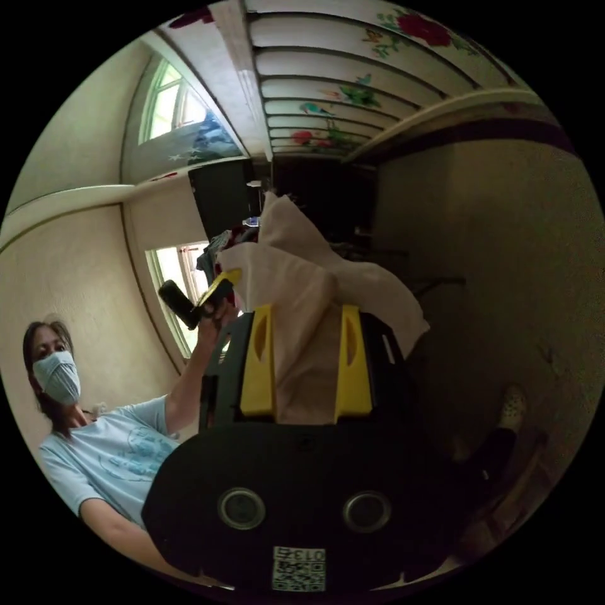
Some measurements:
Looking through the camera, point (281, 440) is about 4.5 cm away.
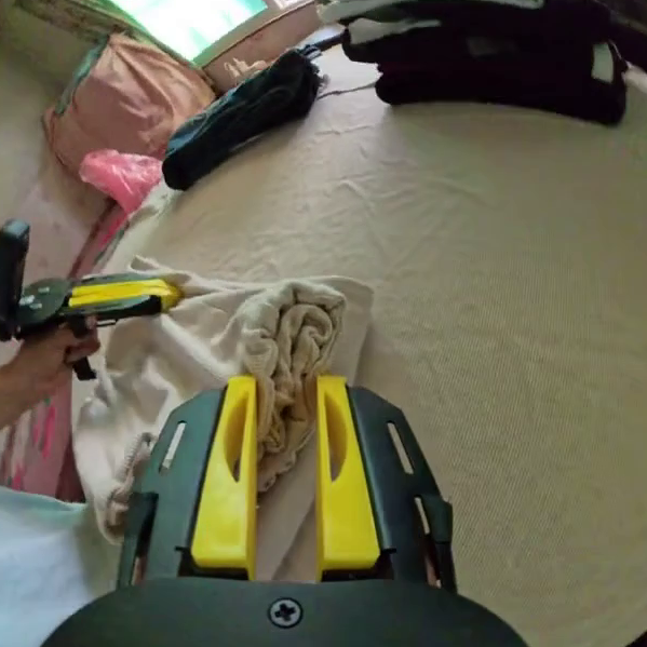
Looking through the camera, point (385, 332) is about 26.7 cm away.
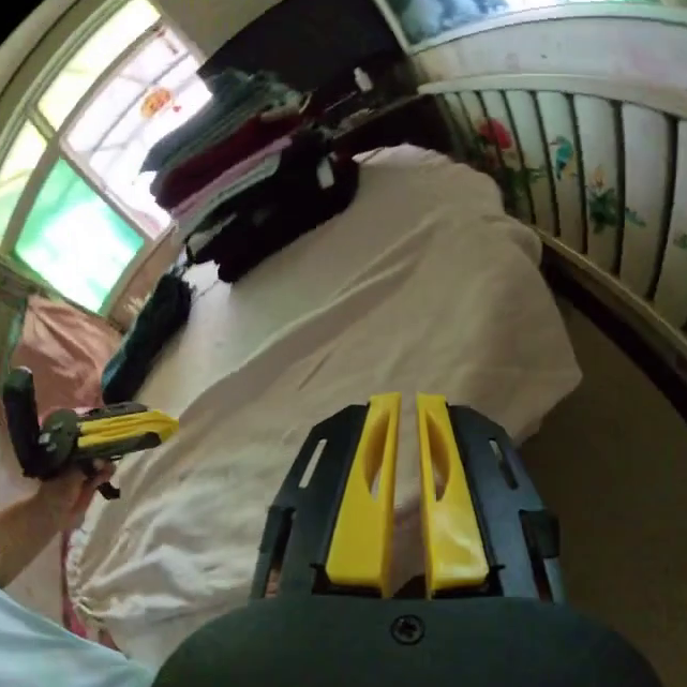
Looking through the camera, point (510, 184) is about 110.9 cm away.
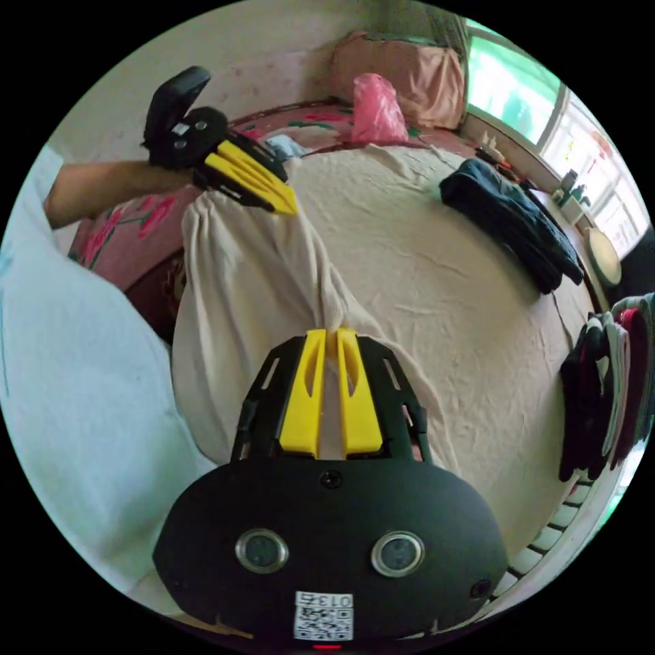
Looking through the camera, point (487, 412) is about 27.5 cm away.
